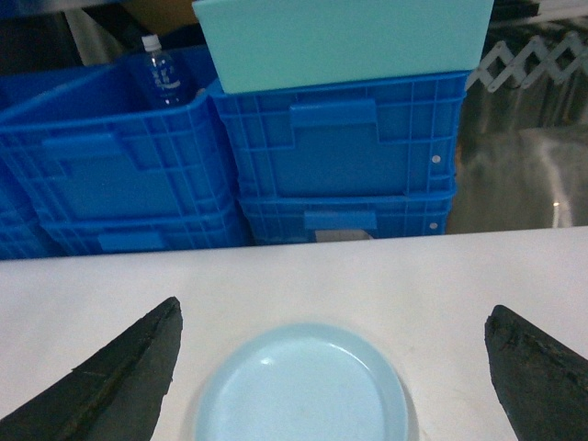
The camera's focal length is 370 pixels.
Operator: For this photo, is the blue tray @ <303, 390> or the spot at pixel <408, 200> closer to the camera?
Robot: the blue tray @ <303, 390>
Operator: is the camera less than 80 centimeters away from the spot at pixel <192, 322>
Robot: yes
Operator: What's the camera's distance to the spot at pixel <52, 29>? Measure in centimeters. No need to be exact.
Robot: 107 centimeters
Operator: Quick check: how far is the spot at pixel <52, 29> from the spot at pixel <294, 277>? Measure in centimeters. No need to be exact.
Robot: 112 centimeters
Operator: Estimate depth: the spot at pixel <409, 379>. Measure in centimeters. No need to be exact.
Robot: 34 centimeters
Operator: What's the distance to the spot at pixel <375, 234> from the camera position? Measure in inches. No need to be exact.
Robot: 22 inches
